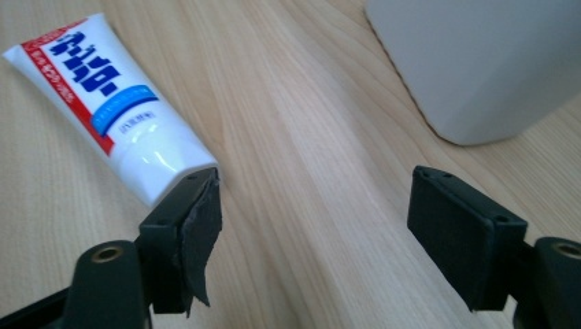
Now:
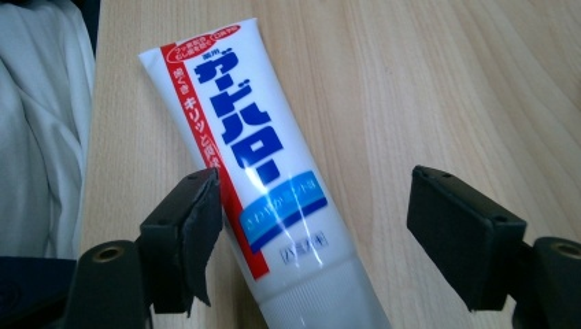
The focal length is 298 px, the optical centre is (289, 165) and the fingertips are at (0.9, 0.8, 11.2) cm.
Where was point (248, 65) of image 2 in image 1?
[94, 37]
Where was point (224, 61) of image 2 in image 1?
[74, 39]
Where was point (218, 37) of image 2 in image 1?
[69, 27]
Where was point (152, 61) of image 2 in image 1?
[15, 54]
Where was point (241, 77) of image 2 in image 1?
[88, 44]
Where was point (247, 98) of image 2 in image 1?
[92, 54]
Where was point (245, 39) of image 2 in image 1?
[92, 24]
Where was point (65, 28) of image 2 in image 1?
out of view
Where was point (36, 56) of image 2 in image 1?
out of view
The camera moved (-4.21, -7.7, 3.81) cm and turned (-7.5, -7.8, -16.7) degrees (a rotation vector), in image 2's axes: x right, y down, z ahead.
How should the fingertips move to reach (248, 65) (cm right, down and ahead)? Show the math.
Match in image 1: (94, 37)
Lens distortion: small
Corrected for the turn = (94, 37) rotated by (7.5, 7.8, 16.7) degrees = (184, -48)
Shift in y = -48 - 65 = -113 px
Pixels from centre = -48 - 165 = -213 px
Depth = (focal length · move down - pixels from centre · move ahead) / shift = (298 · (-7.7) - (-213) · 3.81) / (-113) = (-2294.6 - (-811.53)) / (-113) = -1483.07 / (-113) = 13.1 cm
Right of the camera = (x - centre x) · depth / focal length = (248 - 289) · 13.1 / 298 = -1.8 cm
Down from the camera = (y - centre y) · depth / focal length = (65 - 165) · 13.1 / 298 = -4.4 cm
From the fingertips = (right, down, depth) - fingertips = (-1.8, -4.4, 13.1) - (0.9, 0.8, 11.2) = (-2.7, -5.2, 1.9) cm
Would closing now pinch that exact spot? no
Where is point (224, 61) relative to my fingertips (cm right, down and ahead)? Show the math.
Match in image 1: (74, 39)
Lens distortion: small
Corrected for the turn = (74, 39) rotated by (7.5, 7.8, 16.7) degrees = (166, -50)
Shift in y = -50 - 61 = -111 px
Pixels from centre = -50 - 165 = -215 px
Depth = (focal length · move down - pixels from centre · move ahead) / shift = (298 · (-7.7) - (-215) · 3.81) / (-111) = (-2294.6 - (-819.15)) / (-111) = -1475.45 / (-111) = 13.3 cm
Right of the camera = (x - centre x) · depth / focal length = (224 - 289) · 13.3 / 298 = -2.9 cm
Down from the camera = (y - centre y) · depth / focal length = (61 - 165) · 13.3 / 298 = -4.6 cm
From the fingertips = (right, down, depth) - fingertips = (-2.9, -4.6, 13.3) - (0.9, 0.8, 11.2) = (-3.8, -5.4, 2.1) cm
Would closing now pinch that exact spot? no
